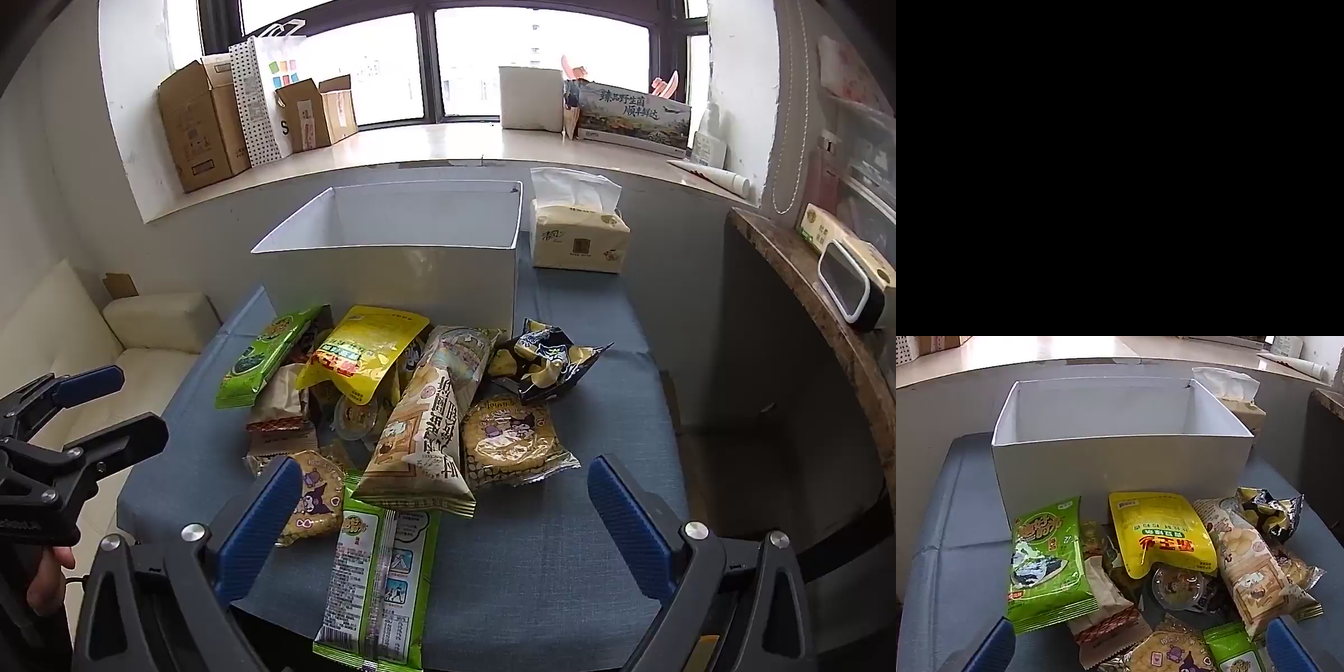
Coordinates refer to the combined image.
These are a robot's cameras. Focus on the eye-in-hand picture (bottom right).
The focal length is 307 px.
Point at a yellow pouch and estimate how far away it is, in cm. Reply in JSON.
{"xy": [1161, 533], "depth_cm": 26.5}
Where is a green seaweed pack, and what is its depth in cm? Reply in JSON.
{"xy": [1047, 563], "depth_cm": 25.7}
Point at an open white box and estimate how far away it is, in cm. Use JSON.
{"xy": [1121, 464], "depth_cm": 31.4}
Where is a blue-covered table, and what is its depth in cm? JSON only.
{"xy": [959, 583], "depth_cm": 28.6}
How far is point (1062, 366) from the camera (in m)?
0.483
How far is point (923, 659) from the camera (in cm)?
21.8
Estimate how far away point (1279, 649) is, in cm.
9.7
